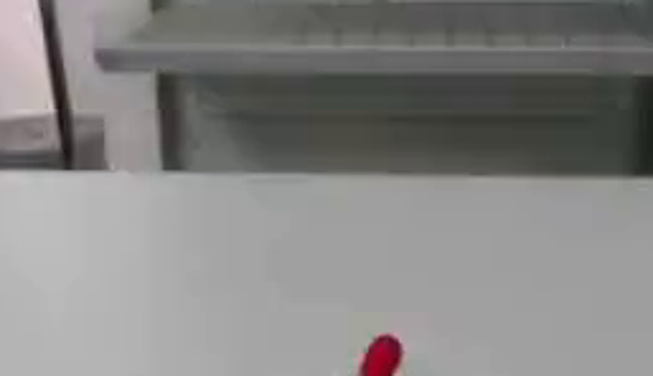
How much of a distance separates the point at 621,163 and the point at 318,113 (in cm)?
58.0

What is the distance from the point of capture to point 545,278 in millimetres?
423

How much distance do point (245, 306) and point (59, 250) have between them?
132mm

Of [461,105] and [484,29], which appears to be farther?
[461,105]

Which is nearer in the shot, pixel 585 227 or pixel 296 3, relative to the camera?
pixel 585 227

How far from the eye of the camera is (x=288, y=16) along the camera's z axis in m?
1.459

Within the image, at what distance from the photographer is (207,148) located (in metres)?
1.699

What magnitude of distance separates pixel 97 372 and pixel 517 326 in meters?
0.187

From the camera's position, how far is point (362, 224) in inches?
19.44

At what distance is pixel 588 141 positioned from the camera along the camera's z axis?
5.129ft

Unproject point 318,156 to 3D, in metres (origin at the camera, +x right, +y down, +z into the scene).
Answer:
(-0.013, -0.061, 1.659)

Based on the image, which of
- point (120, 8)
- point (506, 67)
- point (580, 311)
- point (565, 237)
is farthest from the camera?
point (120, 8)

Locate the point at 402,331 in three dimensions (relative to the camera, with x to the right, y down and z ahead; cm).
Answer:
(3.5, 6.5, 37.9)

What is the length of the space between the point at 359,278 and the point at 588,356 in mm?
124

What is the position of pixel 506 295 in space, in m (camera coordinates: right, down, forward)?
(0.088, 0.053, 0.407)

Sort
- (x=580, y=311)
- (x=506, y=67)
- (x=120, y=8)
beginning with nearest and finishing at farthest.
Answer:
(x=580, y=311), (x=506, y=67), (x=120, y=8)

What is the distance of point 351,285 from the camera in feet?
1.391

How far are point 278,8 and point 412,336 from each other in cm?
121.7

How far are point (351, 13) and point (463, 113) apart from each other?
0.290 m

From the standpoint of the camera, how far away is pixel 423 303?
404mm

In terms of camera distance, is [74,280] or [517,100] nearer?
[74,280]

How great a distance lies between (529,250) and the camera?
45.6 cm

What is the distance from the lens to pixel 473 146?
1.601 m
